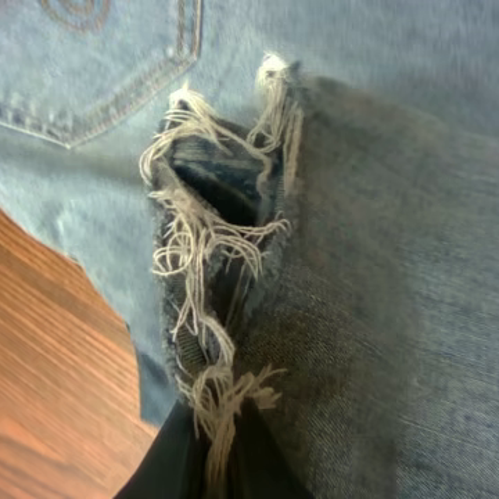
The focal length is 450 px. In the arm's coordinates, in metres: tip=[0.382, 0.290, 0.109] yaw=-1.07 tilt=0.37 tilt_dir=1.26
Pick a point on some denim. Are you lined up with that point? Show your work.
Denim: at (420, 304)
Spot straight below the gripper: (264, 318)
Offset right in the image ≈ 0.051 m
Offset up in the image ≈ 0.008 m
Image right, in the arm's axes = (cos(yaw), sin(yaw)) = (cos(-1.07), sin(-1.07)) = (0.480, -0.877)
Image up, in the arm's axes = (-sin(yaw), cos(yaw)) = (0.877, 0.480)
Move = offset right × image right + offset up × image up = 0.051 × (0.480, -0.877) + 0.008 × (0.877, 0.480) = (0.031, -0.041) m
New position = tip + move = (0.382, 0.290) + (0.031, -0.041) = (0.413, 0.249) m
Length of the move = √(0.031² + (-0.041)²) = 0.051 m
Lined up (within 0.02 m)? 0.051 ≥ 0.02, so no
